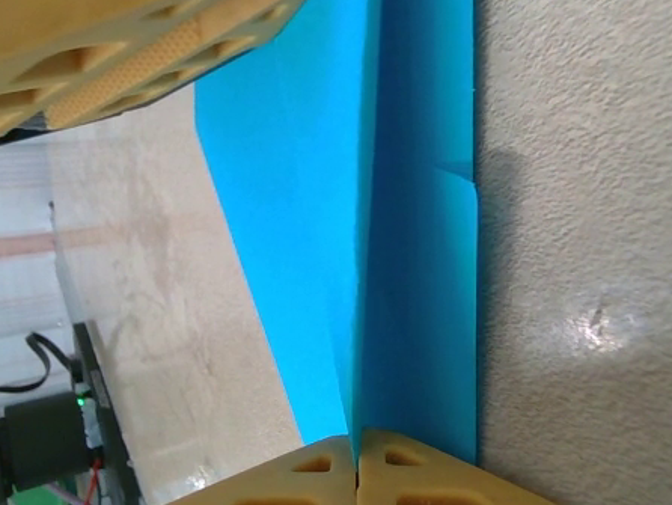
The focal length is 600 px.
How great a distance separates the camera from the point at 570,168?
6.2 cm

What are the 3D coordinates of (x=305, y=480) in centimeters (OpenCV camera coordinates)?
(-0.4, 2.9, 7.5)

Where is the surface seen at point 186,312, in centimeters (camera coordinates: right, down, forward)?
(-5.3, 2.1, 21.2)

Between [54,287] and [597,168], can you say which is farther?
[54,287]

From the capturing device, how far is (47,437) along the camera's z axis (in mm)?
429

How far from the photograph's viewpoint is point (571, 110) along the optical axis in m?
0.060

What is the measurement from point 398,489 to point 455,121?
0.149ft

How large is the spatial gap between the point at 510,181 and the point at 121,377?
1.168 feet

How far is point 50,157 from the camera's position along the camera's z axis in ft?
1.938

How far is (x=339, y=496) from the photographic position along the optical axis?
7.1 cm

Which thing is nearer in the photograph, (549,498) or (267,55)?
(549,498)

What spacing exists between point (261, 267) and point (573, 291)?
0.279 ft

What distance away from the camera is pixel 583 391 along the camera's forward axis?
0.064 meters

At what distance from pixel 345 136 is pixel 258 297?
70mm

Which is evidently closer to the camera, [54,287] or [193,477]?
[193,477]

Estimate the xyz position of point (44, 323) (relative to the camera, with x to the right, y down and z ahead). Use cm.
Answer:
(-36.5, 8.9, 75.6)

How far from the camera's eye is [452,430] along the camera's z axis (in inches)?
3.24

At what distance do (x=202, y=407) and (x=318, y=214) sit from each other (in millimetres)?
144

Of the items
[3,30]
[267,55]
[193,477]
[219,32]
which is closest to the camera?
[3,30]

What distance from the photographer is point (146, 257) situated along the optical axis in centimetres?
25.8

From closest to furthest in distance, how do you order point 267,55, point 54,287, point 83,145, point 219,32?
1. point 219,32
2. point 267,55
3. point 83,145
4. point 54,287

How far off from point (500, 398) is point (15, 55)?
2.63 inches

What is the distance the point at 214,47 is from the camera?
91 millimetres
